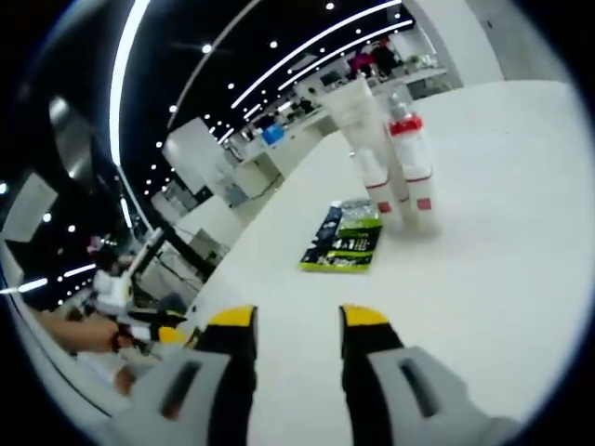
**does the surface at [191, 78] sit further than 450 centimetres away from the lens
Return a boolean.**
false

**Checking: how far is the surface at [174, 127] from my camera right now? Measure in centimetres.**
359.8 centimetres

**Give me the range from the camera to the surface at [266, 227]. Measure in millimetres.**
496 millimetres

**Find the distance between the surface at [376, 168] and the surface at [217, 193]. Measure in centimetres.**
438.3 centimetres

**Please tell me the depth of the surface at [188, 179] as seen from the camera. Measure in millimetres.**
4049 millimetres

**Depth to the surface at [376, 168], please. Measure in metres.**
0.183 metres

